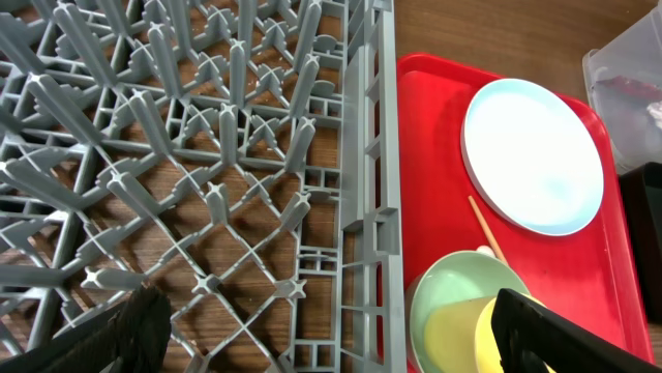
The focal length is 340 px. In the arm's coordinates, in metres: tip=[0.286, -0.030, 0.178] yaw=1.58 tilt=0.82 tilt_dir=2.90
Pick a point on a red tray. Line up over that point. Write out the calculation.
Red tray: pixel (575, 268)
Spot straight below the gripper: (272, 303)
Offset right in the image: about 0.323 m
Offset up in the image: about 0.035 m
Image right, in the arm's axes = (cos(yaw), sin(yaw)) = (cos(1.58), sin(1.58)) = (-0.009, 1.000)
Image up, in the arm's axes = (-sin(yaw), cos(yaw)) = (-1.000, -0.009)
Move = offset right * image right + offset up * image up = 0.323 * (-0.009, 1.000) + 0.035 * (-1.000, -0.009) = (-0.038, 0.323) m
Goal = tip + move = (0.286, -0.030) + (-0.038, 0.323) = (0.248, 0.293) m
Length of the move = sqrt((-0.038)^2 + 0.323^2) = 0.325 m
Lined up already (within 0.02 m)? 0.325 >= 0.02, so no
